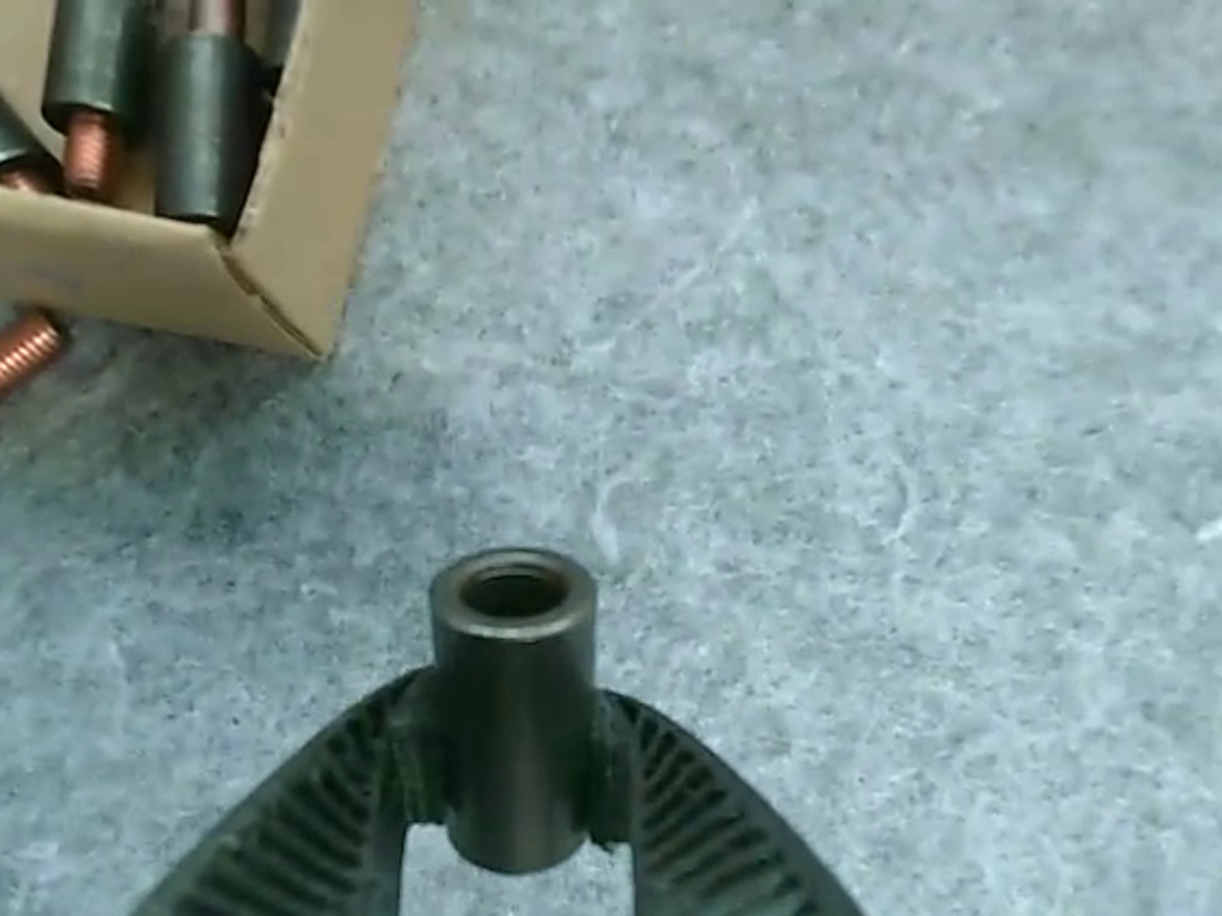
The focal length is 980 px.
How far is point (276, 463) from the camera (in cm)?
17.8
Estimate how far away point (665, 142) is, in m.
0.18
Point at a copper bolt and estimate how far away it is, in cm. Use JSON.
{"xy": [11, 357], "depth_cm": 17.8}
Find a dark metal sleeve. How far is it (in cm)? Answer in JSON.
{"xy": [513, 695], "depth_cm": 10.7}
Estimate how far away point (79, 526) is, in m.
0.18
